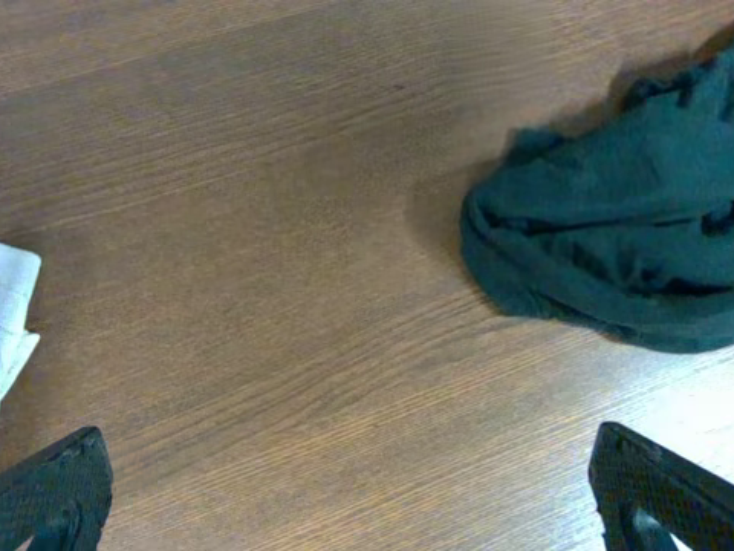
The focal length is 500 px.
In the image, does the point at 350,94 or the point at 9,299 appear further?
the point at 350,94

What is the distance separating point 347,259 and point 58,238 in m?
0.187

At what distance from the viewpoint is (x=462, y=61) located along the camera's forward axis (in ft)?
1.213

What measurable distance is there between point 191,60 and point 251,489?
0.954 feet

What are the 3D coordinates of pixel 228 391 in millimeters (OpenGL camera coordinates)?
(-86, -72, -306)

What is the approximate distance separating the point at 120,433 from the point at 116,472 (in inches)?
0.87

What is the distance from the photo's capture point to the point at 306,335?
31.8 centimetres

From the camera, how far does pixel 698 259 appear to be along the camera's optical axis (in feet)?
1.089

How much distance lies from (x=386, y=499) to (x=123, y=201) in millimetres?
255

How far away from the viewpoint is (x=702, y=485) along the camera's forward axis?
0.227ft

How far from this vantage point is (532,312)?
13.13 inches

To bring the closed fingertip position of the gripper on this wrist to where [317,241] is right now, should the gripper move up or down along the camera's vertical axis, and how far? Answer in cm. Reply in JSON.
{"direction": "up", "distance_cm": 5.7}

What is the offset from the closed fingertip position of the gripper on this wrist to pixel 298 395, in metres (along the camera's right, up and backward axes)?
(-0.040, -0.041, -0.215)

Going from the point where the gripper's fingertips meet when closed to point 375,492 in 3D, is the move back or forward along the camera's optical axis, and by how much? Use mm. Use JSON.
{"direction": "forward", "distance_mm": 208}

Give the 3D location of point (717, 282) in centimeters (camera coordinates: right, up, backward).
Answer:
(23.0, -0.4, -32.9)

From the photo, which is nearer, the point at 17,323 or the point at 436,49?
the point at 17,323

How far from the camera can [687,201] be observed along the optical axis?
34.2 centimetres

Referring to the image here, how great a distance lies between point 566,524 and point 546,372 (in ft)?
0.308

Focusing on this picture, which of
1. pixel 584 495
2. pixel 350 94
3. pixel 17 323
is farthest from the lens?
pixel 350 94

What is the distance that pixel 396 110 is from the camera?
356 mm

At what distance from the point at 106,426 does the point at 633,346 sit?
34.4 centimetres

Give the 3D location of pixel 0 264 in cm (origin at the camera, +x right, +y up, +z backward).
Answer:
(-22.0, 0.7, -29.0)

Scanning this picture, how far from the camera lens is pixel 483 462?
12.35 inches

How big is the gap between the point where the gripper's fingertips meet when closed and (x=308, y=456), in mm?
224

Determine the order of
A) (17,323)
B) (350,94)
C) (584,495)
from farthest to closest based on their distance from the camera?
(350,94) → (584,495) → (17,323)

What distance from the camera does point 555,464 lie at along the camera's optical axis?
0.318 m

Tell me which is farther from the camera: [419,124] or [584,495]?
[419,124]
